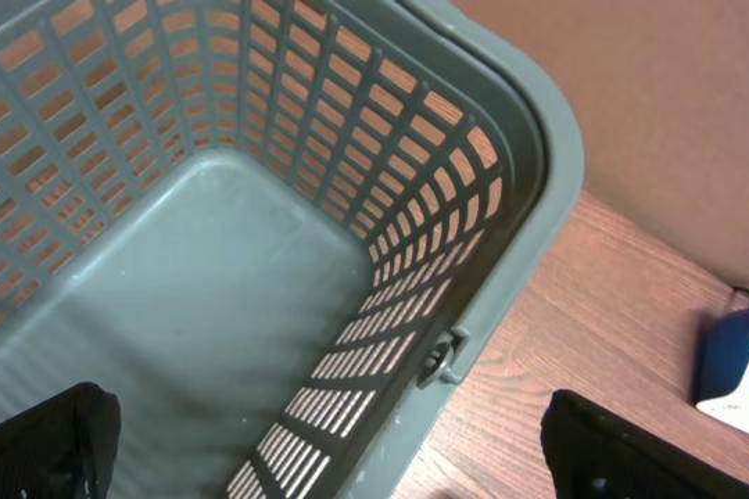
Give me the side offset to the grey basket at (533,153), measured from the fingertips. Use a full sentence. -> Taken left-right from the claw, the grey basket at (533,153) is located 4.1 inches right.
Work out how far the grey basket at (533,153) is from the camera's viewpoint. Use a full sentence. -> The distance from the camera to the grey basket at (533,153) is 8.8 inches.
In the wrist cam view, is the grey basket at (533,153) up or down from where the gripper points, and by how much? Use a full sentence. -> Seen from the wrist camera, the grey basket at (533,153) sits off the gripper axis vertically, at 0.7 inches up.
